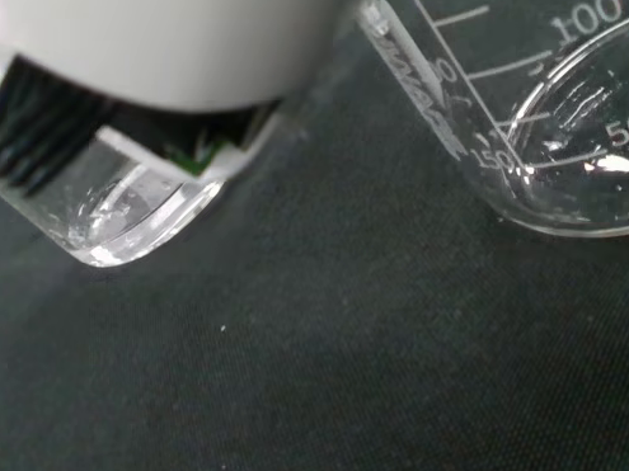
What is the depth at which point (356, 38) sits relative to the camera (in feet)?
0.764

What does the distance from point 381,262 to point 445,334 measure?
0.090 ft

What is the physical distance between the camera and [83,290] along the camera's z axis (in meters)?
0.224

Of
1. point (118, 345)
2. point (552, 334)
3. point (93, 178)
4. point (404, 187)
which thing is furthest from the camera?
point (93, 178)

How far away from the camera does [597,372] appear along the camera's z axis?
102 mm

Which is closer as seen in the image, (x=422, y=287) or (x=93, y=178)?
(x=422, y=287)

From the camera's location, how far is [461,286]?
5.11 inches

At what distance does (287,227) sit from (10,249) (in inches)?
6.10

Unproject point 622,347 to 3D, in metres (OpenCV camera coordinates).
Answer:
(0.041, 0.015, 0.102)

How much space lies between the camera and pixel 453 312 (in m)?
0.126

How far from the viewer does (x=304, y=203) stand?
18.2cm

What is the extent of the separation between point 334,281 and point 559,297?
0.050 m

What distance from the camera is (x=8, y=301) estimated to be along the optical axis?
254 mm

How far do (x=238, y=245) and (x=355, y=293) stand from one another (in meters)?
0.049

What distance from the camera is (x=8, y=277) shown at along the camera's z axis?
270 mm

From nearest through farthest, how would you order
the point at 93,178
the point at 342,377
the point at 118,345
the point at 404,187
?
the point at 342,377 → the point at 404,187 → the point at 118,345 → the point at 93,178

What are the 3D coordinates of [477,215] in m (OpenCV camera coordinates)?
(0.030, -0.004, 0.140)

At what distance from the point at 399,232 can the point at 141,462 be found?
66 mm

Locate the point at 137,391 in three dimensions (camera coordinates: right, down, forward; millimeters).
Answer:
(-38, 34, 168)

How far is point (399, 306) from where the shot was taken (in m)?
0.136

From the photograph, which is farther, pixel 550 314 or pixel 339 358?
pixel 339 358

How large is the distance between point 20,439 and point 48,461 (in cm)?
1.8

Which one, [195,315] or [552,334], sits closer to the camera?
[552,334]
